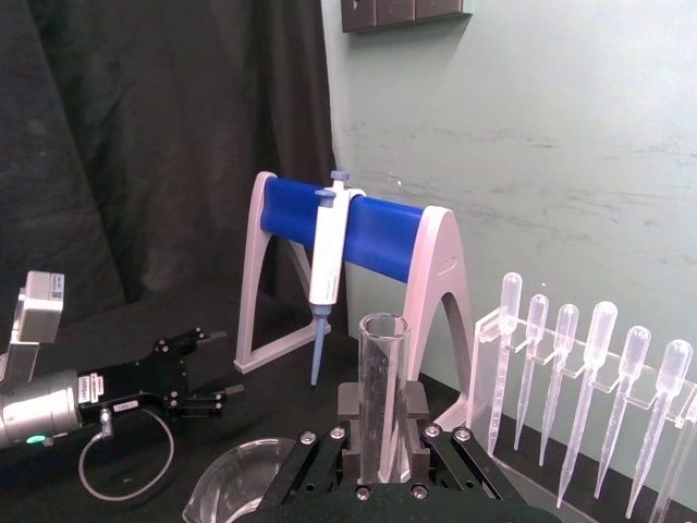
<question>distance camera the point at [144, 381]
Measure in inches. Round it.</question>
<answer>17 in.</answer>
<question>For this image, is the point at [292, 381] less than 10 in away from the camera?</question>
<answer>No.</answer>
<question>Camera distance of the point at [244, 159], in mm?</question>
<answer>881 mm.</answer>
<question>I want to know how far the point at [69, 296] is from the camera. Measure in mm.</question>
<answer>740 mm.</answer>
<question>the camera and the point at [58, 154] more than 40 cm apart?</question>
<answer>Yes.</answer>
